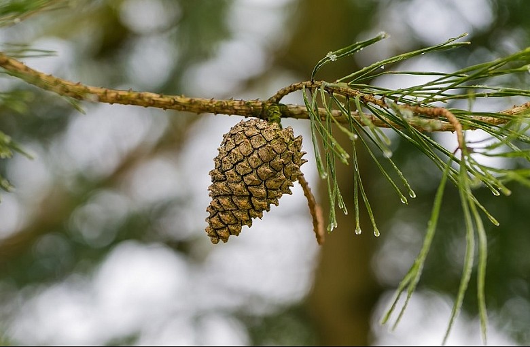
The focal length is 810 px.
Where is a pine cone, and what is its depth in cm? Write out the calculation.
Location: (251, 175)
Edge pixels: (211, 241), (279, 126)
Span in pixels = sqrt((279 - 211)**2 + (241 - 126)**2) = 134 px
Real span ~ 4.7 cm
Distance = focal length * real span / span in pixels = 810 * 4.7 / 134 = 28.4 cm
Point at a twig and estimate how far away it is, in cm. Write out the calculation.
Location: (314, 210)
Edge pixels: (302, 173), (323, 242)
Span in pixels = sqrt((323 - 302)**2 + (242 - 173)**2) = 72 px
Real span ~ 2.7 cm
Distance = focal length * real span / span in pixels = 810 * 2.7 / 72 = 30.4 cm
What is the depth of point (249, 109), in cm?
29.4
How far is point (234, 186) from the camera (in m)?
0.286
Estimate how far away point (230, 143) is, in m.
0.289
